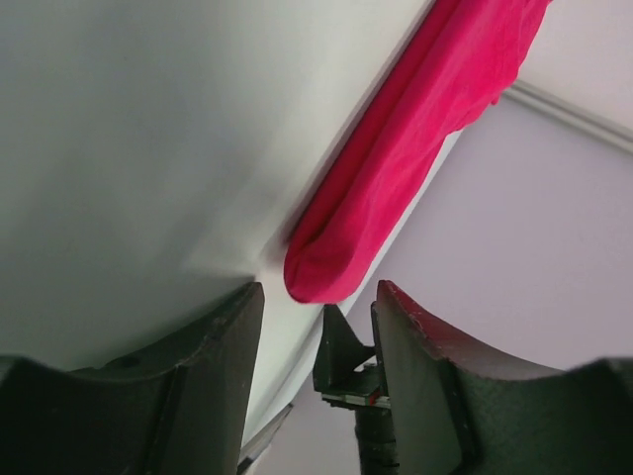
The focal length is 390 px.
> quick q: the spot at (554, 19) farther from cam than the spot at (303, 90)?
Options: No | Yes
Yes
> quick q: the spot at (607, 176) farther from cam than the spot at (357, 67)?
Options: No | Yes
Yes
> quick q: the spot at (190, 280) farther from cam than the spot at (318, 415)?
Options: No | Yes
No
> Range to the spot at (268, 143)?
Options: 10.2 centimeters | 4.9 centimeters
10.2 centimeters
